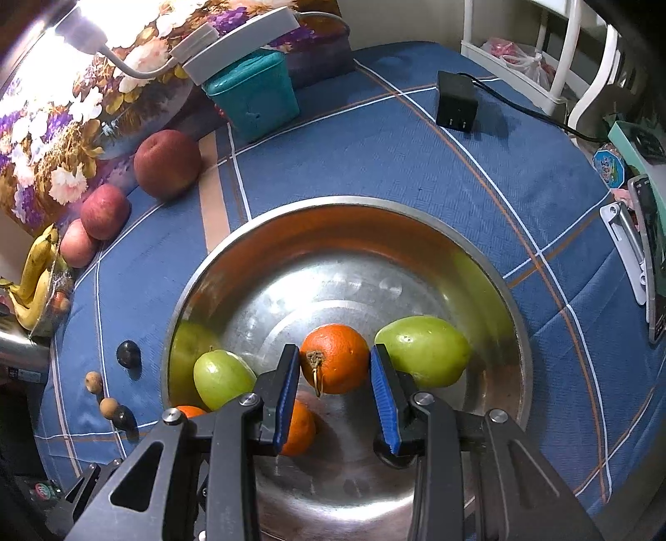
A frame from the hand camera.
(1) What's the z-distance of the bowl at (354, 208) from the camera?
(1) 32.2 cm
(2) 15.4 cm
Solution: 2
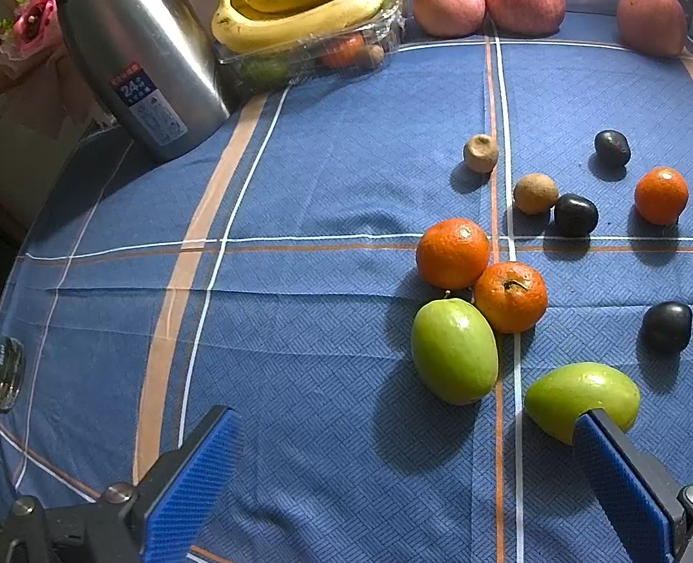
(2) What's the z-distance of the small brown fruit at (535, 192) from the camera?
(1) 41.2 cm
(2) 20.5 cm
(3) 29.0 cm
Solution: 2
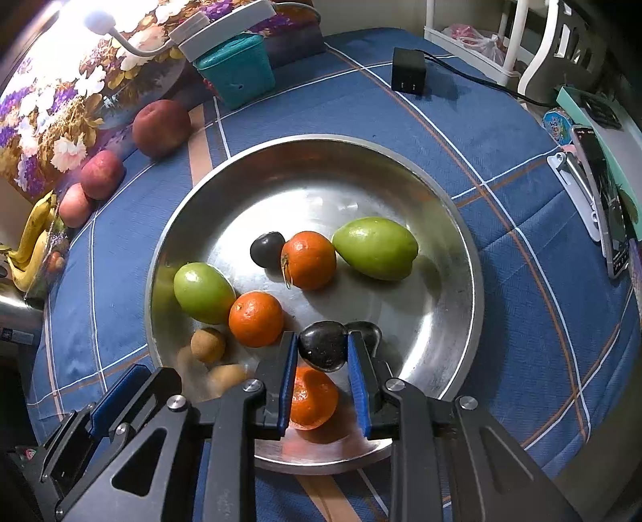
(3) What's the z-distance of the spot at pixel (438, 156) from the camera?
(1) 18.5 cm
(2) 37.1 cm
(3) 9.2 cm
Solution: 1
